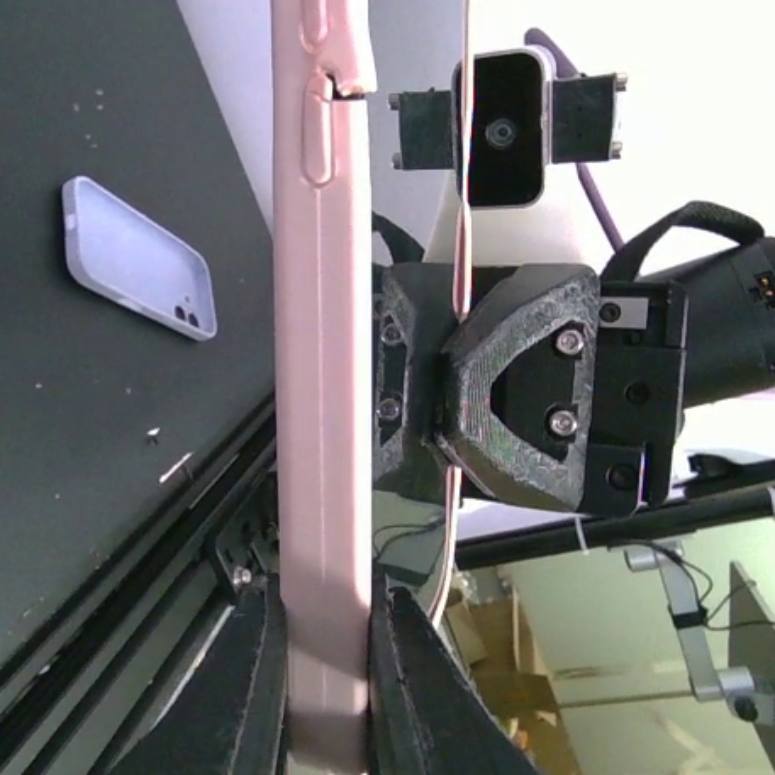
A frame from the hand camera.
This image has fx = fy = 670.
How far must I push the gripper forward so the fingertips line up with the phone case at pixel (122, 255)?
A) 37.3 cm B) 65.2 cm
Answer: A
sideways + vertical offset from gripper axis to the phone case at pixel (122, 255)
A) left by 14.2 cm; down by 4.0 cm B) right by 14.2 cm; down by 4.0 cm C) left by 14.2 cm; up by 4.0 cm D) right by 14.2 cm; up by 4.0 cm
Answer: A
